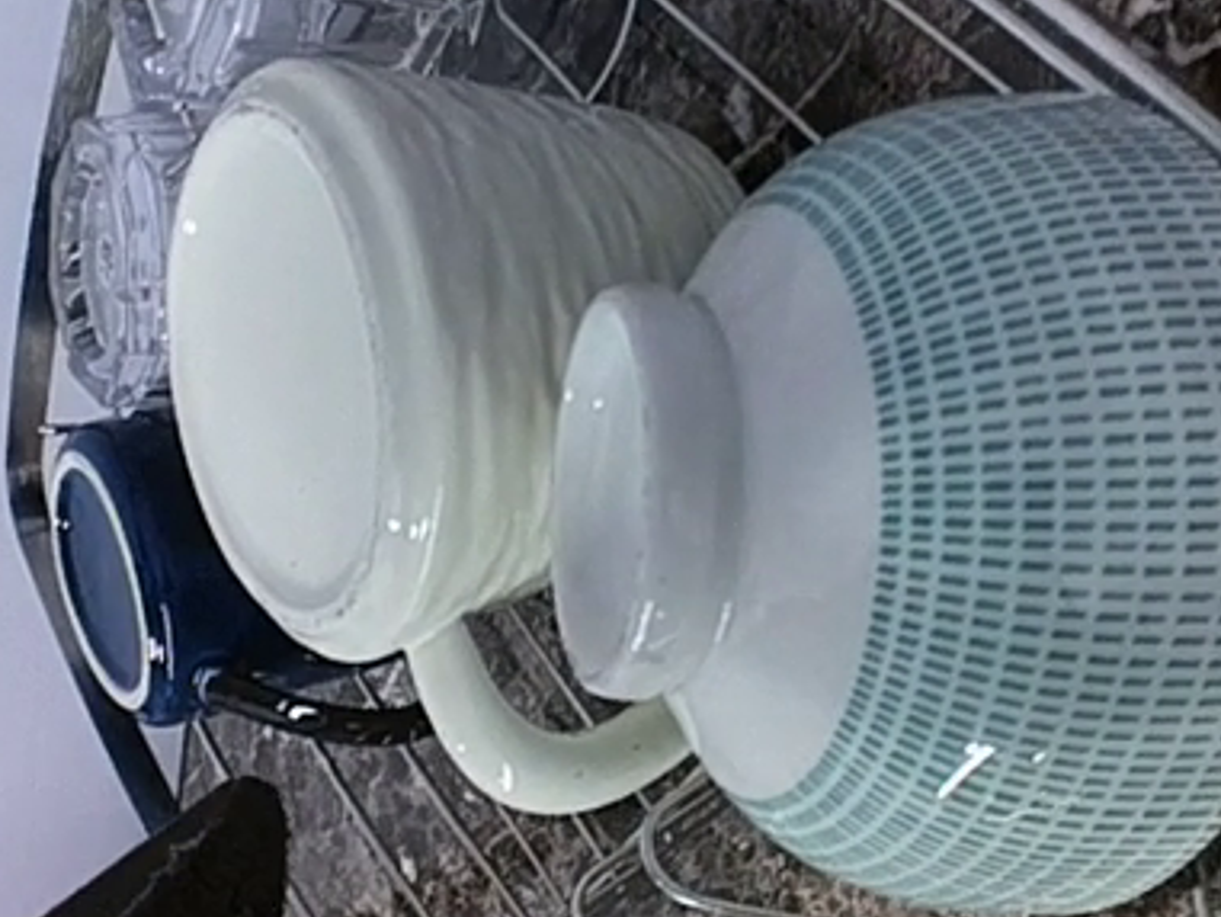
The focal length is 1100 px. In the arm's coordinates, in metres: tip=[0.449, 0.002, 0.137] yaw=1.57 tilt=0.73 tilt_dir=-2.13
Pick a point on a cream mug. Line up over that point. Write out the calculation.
Cream mug: pixel (395, 242)
Spot straight below the gripper: (844, 801)
Offset right in the image ≈ -0.071 m
Offset up in the image ≈ 0.056 m
Image right, in the arm's axes = (cos(yaw), sin(yaw)) = (cos(1.57), sin(1.57)) = (0.001, 1.000)
Image up, in the arm's axes = (-sin(yaw), cos(yaw)) = (-1.000, 0.001)
Move = offset right × image right + offset up × image up = -0.071 × (0.001, 1.000) + 0.056 × (-1.000, 0.001) = (-0.056, -0.071) m
Target = tip + move = (0.449, 0.002) + (-0.056, -0.071) = (0.393, -0.069) m
Length of the move = √((-0.056)² + (-0.071)²) = 0.090 m
Lined up before the move (within 0.02 m)? 0.090 ≥ 0.02, so no
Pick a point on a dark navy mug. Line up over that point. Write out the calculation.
Dark navy mug: pixel (177, 642)
Spot straight below the gripper: (844, 801)
Offset right in the image ≈ -0.189 m
Offset up in the image ≈ -0.039 m, after correcting for the viewing angle (in raw pixels, the point is above the landing spot)
Image right, in the arm's axes = (cos(yaw), sin(yaw)) = (cos(1.57), sin(1.57)) = (0.001, 1.000)
Image up, in the arm's axes = (-sin(yaw), cos(yaw)) = (-1.000, 0.001)
Move = offset right × image right + offset up × image up = -0.189 × (0.001, 1.000) + (-0.039) × (-1.000, 0.001) = (0.039, -0.189) m
Target = tip + move = (0.449, 0.002) + (0.039, -0.189) = (0.488, -0.187) m
Length of the move = √(0.039² + (-0.189)²) = 0.193 m
Lined up before the move (within 0.02 m)? 0.193 ≥ 0.02, so no
